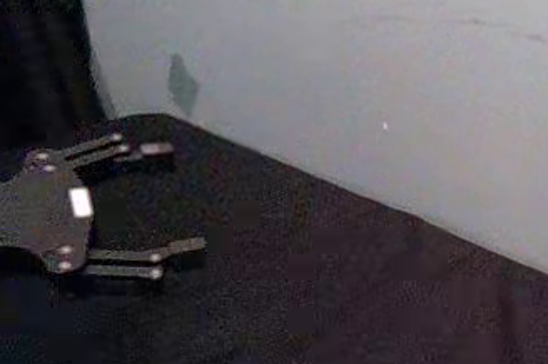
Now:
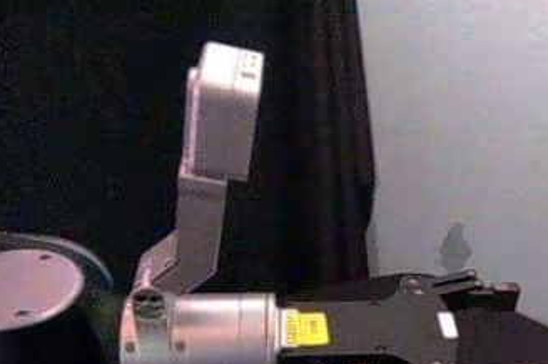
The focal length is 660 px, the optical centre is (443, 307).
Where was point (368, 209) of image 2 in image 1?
[84, 42]
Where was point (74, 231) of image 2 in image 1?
out of view
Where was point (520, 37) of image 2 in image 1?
out of view
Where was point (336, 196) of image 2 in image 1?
[38, 28]
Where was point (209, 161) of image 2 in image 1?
out of view
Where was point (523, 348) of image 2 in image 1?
[255, 189]
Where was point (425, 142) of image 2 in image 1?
out of view
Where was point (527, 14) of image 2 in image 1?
out of view
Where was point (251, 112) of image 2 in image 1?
out of view
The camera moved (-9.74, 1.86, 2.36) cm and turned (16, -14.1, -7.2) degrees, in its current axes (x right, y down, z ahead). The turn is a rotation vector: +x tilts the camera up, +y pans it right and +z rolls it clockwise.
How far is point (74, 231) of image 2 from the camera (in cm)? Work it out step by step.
In image 1: out of view, so can't triangulate
Depth by eye ≈ 85.7 cm
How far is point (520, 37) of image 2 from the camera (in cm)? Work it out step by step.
In image 1: out of view, so can't triangulate
Depth by eye ≈ 67.1 cm
